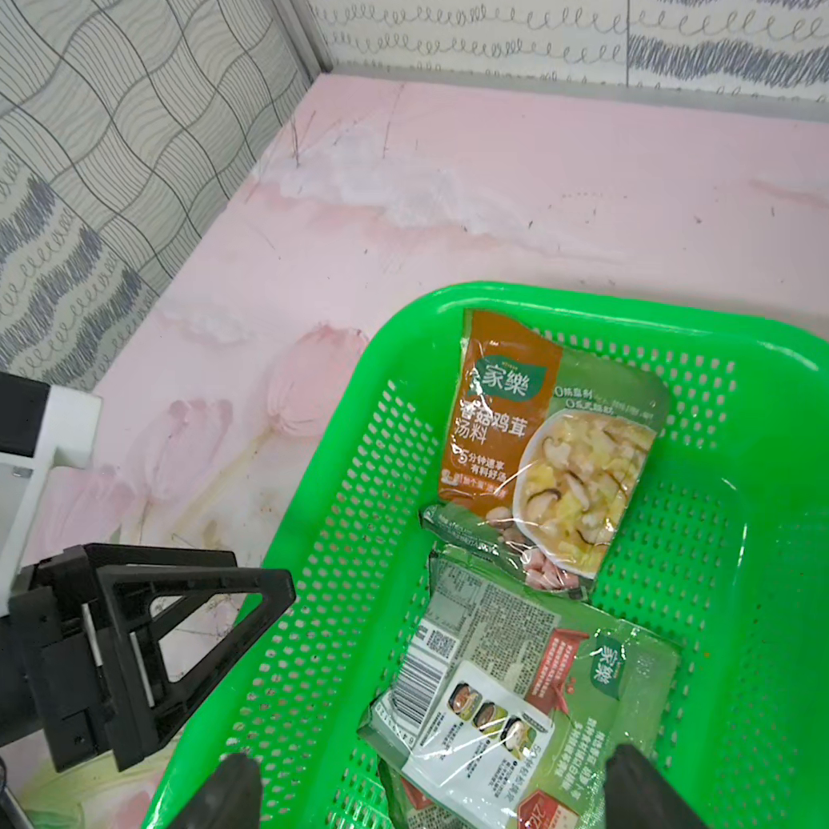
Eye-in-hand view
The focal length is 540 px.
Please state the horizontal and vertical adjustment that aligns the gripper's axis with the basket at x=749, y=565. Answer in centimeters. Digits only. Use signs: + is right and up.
17.8, -9.0
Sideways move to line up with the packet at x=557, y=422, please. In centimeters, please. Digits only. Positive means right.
7.9
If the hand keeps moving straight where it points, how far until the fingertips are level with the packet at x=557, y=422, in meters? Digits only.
0.249
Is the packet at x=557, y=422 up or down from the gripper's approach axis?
down
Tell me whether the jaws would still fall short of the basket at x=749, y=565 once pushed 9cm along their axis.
Yes
